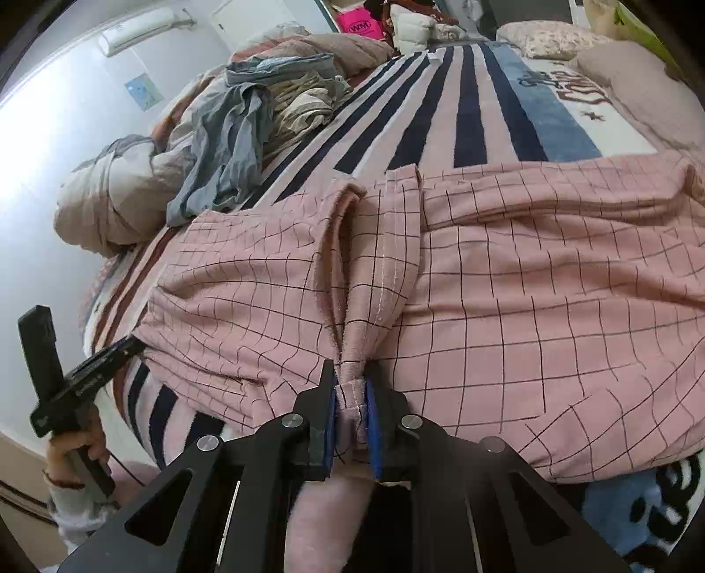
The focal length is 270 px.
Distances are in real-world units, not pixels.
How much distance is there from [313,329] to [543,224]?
0.456ft

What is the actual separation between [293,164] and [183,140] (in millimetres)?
425

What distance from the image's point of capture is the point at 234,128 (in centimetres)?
38.6

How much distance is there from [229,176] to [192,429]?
0.336 m

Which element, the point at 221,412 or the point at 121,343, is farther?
the point at 121,343

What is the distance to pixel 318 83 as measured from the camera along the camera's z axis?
42.6 cm

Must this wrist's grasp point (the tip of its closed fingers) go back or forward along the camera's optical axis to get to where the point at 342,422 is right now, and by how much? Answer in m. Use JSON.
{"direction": "back", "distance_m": 0.032}

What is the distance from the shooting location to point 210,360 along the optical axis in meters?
0.163

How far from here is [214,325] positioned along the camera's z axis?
17.8cm

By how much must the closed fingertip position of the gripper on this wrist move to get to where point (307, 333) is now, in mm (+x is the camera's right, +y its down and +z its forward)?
(-22, -19, 13)

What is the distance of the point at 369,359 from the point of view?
0.399ft

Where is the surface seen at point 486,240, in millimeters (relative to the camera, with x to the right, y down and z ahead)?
(72, -31, 124)

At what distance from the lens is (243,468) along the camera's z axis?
0.061 meters

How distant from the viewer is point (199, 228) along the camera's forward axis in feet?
0.807

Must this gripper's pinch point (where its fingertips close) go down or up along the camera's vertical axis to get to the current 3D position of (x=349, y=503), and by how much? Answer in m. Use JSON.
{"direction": "down", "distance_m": 0.054}

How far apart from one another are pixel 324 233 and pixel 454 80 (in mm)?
509

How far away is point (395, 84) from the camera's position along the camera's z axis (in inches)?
18.75

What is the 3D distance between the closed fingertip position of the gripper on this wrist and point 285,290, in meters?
0.064

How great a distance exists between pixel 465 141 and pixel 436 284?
0.199 m

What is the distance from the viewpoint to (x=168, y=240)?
1.352 ft

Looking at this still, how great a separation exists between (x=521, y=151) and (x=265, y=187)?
0.320 m

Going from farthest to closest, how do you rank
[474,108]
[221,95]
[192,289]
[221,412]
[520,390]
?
1. [221,95]
2. [474,108]
3. [192,289]
4. [221,412]
5. [520,390]

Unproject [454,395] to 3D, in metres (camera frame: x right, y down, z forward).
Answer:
(0.046, 0.040, 0.104)

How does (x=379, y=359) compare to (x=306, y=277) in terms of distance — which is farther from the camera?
(x=306, y=277)

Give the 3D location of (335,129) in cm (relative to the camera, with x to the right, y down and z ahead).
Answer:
(-2.1, -29.2, 39.8)

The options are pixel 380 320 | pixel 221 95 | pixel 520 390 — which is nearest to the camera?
pixel 520 390
